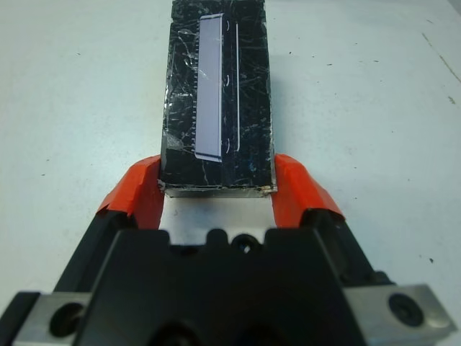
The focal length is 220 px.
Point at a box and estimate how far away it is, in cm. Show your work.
Location: (217, 138)
Opposite edges: (165, 98), (269, 98)
Apparent span = 269 - 165 = 104 px
Real span ≈ 5.3 cm
Depth = focal length * real span / apparent span = 220 * 5.3 / 104 = 11.2 cm
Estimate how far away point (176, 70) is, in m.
0.115
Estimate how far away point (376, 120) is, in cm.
14.2
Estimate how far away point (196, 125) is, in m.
0.107
